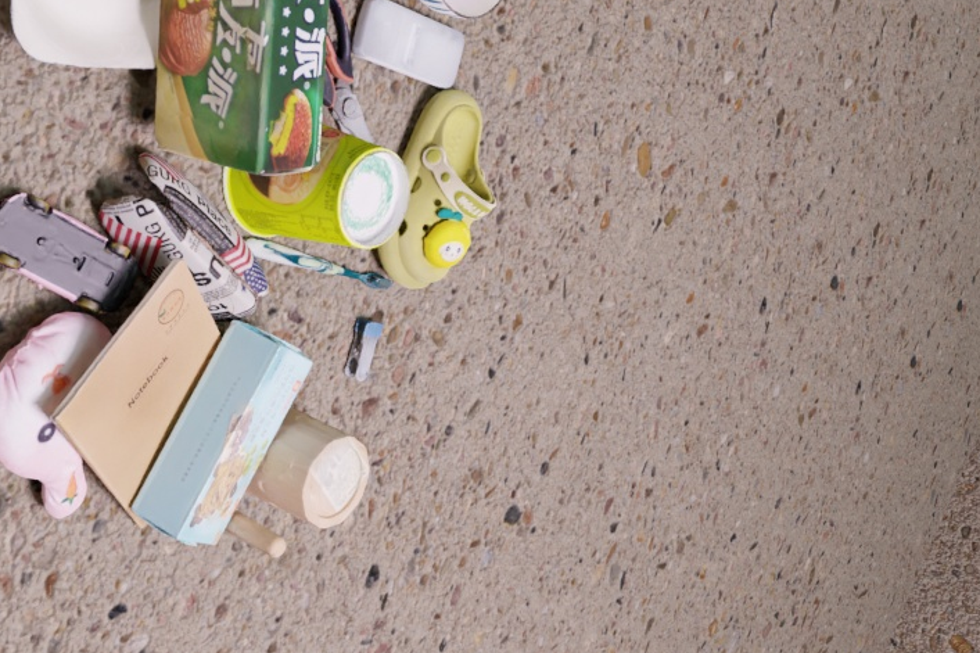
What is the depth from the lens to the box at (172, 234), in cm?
98.6
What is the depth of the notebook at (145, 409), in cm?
97.1
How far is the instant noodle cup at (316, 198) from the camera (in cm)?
102.2
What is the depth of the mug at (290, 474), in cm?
106.2
